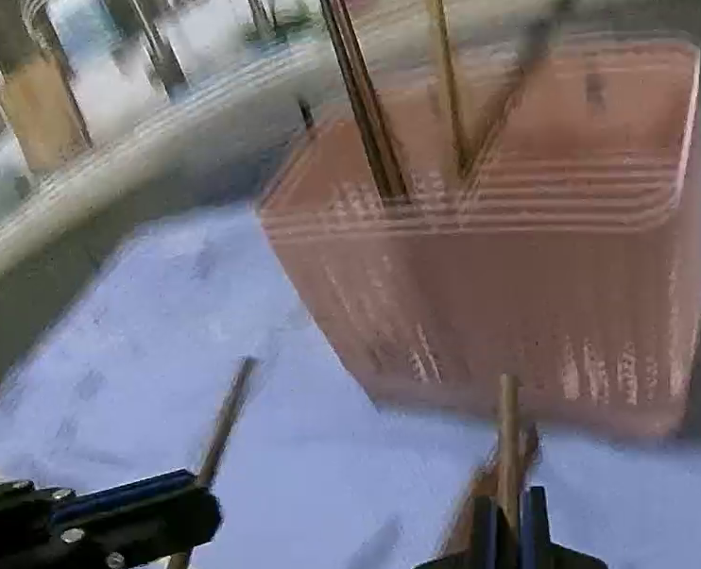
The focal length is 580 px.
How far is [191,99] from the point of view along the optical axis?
77.5 cm

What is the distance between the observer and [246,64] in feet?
2.826

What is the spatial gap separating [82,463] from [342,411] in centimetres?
20.3

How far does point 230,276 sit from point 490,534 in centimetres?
38.0

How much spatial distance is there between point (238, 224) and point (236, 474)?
0.309m

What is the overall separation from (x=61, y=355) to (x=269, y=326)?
0.270 meters

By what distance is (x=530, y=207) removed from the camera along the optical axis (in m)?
0.159

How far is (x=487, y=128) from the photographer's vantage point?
234mm

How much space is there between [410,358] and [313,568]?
0.097 m

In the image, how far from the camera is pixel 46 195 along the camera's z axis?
796 mm

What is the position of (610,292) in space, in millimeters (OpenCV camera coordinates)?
(78, 1, 163)

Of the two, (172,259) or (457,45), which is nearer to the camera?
(172,259)

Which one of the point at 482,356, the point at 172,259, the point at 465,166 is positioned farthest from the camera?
the point at 172,259

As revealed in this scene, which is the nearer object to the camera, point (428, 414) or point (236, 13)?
point (428, 414)

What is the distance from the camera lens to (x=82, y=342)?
1.662 feet

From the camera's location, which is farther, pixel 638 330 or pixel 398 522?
pixel 398 522

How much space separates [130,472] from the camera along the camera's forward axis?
320mm

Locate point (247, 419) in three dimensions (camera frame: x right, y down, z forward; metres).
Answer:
(-0.058, 0.071, 0.308)

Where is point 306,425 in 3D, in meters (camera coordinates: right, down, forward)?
(-0.023, 0.069, 0.284)

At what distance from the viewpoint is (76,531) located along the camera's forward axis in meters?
0.133

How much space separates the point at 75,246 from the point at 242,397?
59.4cm

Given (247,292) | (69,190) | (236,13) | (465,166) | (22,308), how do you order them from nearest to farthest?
(465,166)
(247,292)
(69,190)
(22,308)
(236,13)

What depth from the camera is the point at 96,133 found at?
3.993 ft
